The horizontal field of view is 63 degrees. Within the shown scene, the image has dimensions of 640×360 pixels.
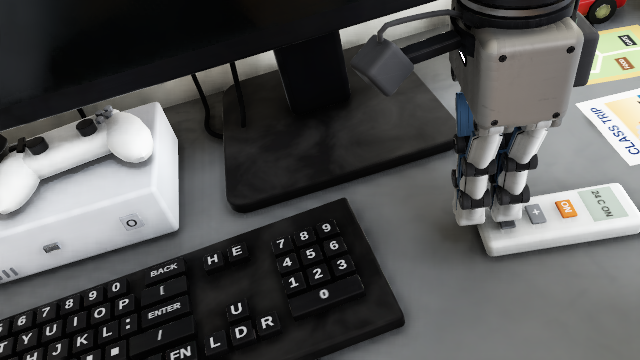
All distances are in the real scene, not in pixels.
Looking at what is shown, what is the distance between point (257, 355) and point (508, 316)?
7.33 inches

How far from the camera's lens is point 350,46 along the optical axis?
0.70m

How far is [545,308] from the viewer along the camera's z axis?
0.38 metres

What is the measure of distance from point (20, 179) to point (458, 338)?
0.41 meters

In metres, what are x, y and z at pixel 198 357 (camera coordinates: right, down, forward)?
(-0.089, 0.130, 0.384)

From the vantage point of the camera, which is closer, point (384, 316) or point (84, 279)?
point (384, 316)

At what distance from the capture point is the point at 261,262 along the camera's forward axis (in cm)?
44.8

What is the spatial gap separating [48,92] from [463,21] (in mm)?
340

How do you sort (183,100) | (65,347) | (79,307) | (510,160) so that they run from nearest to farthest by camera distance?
(510,160), (65,347), (79,307), (183,100)

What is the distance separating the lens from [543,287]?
1.294 feet

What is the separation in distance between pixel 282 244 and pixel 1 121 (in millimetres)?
261

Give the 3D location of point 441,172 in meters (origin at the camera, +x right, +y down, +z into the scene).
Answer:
(0.117, -0.007, 0.505)

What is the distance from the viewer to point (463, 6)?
0.957 ft

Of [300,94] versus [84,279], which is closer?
[84,279]

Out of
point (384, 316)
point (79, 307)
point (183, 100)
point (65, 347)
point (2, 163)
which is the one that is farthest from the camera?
point (183, 100)

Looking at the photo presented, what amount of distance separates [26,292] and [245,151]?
0.25 m

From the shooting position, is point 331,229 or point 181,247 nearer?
point 331,229

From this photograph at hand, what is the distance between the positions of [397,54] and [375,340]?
0.706ft

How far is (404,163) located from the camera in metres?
0.52

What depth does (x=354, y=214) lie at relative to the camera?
468 millimetres

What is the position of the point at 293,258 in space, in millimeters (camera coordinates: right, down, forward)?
(-22, 65, 432)

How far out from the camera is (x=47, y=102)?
0.44 m

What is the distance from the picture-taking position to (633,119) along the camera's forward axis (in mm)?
502
